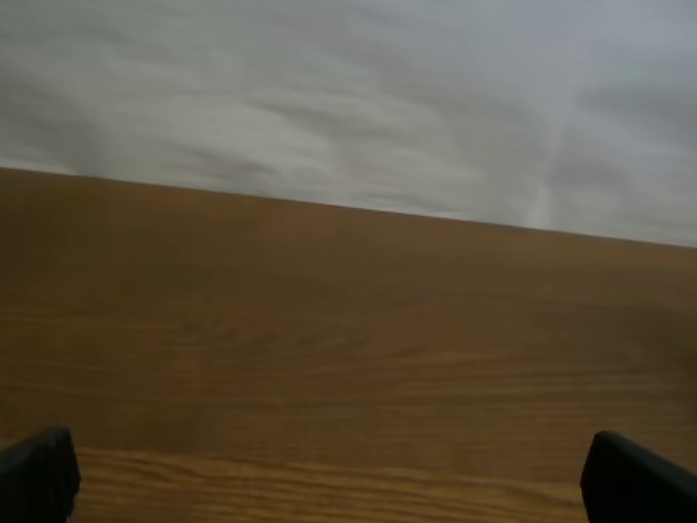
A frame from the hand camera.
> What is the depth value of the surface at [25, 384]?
about 13.1 in
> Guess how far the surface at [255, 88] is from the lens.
about 23.1 in
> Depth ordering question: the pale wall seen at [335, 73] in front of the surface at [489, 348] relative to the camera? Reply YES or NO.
NO
